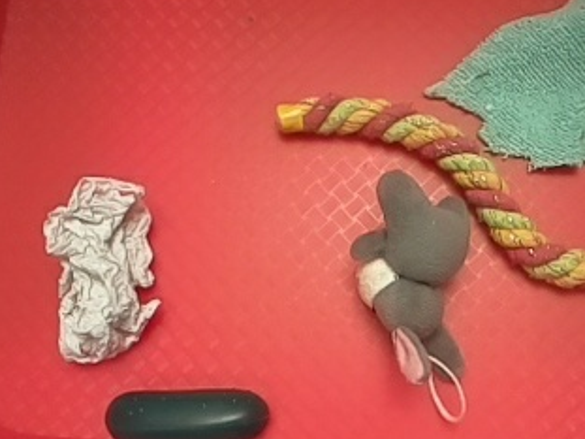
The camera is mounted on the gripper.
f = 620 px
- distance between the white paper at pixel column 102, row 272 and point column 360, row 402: 4.9 inches
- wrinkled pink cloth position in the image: not in this picture
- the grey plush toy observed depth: 9.9 inches
